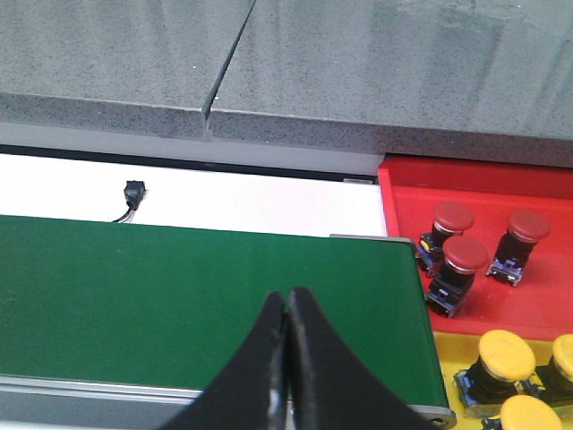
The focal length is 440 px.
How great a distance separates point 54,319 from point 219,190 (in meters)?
0.26

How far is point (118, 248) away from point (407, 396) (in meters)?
0.26

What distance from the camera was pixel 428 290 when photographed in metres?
0.44

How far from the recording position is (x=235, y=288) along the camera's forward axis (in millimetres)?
355

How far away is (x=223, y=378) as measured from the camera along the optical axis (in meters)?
0.08

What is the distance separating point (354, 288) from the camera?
36.2 centimetres

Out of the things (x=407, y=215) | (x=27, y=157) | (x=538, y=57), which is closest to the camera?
(x=407, y=215)

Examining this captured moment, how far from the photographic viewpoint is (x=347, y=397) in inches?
2.70

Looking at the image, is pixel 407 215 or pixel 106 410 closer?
pixel 106 410

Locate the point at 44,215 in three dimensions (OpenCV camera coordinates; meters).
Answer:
(-0.274, 0.012, 0.508)

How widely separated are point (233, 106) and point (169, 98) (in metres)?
0.08

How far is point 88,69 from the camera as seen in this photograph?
571 mm

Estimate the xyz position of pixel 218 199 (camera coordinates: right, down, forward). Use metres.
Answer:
(-0.080, -0.006, 0.542)

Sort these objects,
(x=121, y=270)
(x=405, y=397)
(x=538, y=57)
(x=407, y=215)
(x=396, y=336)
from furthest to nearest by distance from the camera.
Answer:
(x=538, y=57), (x=407, y=215), (x=121, y=270), (x=396, y=336), (x=405, y=397)

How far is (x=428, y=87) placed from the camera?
58.6 cm

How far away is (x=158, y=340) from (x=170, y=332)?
0.033ft

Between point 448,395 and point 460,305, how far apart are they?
0.09 meters

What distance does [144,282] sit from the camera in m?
0.35

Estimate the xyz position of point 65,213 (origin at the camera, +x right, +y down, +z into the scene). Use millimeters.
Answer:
(-251, 10, 512)

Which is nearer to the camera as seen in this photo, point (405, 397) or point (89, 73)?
point (405, 397)

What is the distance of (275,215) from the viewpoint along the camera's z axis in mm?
526

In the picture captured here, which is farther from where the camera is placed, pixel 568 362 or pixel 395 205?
pixel 395 205

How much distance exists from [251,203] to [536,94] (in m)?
0.40
